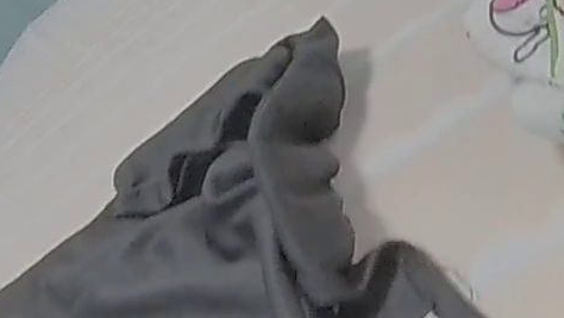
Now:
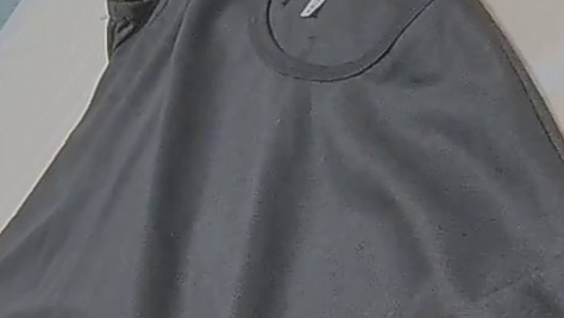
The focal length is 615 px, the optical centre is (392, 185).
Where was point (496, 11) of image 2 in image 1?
out of view
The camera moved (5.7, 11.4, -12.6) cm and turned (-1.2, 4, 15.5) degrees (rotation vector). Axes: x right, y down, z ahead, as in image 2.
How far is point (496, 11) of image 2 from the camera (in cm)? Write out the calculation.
In image 1: out of view, so can't triangulate
Depth ≈ 23.0 cm
